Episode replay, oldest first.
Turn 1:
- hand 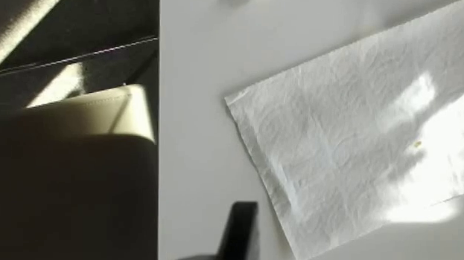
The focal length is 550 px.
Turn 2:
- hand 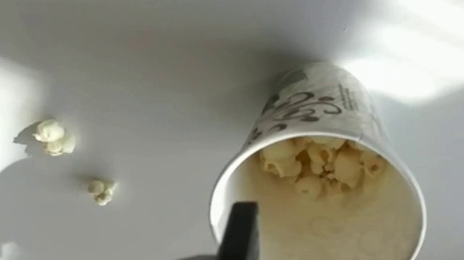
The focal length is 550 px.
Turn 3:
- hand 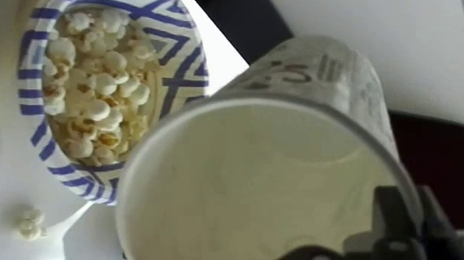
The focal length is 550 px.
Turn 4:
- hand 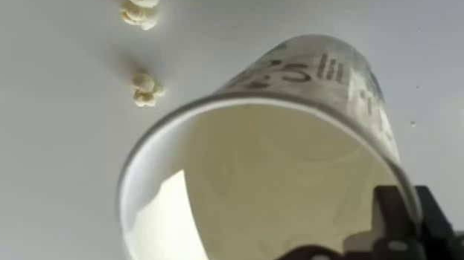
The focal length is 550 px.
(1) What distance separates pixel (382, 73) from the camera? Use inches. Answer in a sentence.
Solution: The depth is 11in.
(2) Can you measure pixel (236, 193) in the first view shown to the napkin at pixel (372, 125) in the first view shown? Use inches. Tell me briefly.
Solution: Looks like 6in.
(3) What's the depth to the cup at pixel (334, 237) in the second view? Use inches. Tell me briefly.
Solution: About 10in.
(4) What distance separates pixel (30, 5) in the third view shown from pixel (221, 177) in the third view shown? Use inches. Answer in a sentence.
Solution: That's roughly 8in.
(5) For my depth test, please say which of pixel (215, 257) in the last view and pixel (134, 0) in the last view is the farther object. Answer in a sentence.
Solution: Pixel (134, 0) in the last view is further.
